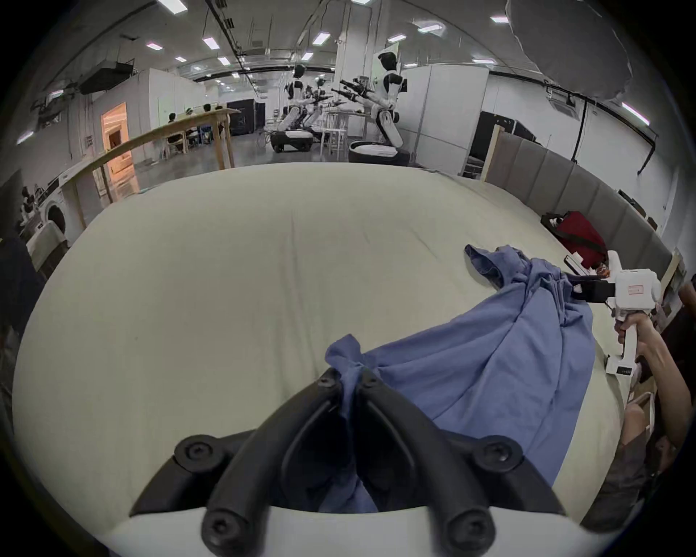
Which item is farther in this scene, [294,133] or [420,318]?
[294,133]

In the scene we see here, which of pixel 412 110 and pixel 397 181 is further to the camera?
pixel 412 110

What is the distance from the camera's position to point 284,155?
2.85 metres

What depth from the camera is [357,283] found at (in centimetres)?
24.7

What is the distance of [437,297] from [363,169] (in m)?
0.63

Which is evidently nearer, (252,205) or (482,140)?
(252,205)

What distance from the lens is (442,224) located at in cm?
40.6

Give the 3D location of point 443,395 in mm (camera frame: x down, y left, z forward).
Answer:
(92, -75, 135)

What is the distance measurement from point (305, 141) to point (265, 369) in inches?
140.77

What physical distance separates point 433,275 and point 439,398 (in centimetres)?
18.0

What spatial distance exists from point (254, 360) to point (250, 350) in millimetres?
11

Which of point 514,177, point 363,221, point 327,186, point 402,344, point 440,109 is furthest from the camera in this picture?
point 440,109

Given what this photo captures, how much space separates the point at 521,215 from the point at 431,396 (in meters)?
0.88

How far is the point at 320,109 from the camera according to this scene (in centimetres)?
335.6

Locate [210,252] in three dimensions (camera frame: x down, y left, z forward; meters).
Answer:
(-0.039, 0.206, 0.264)

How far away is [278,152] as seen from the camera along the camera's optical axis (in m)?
2.87

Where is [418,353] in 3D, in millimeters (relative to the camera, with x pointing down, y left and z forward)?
(70, -67, 181)

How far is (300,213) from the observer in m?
0.37

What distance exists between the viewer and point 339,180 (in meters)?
0.54

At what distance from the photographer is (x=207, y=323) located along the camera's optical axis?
0.596 feet

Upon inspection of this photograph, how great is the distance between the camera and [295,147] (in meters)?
2.85

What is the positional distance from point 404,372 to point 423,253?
0.22 metres

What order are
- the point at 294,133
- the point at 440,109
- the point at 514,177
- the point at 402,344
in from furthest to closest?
the point at 294,133, the point at 440,109, the point at 514,177, the point at 402,344
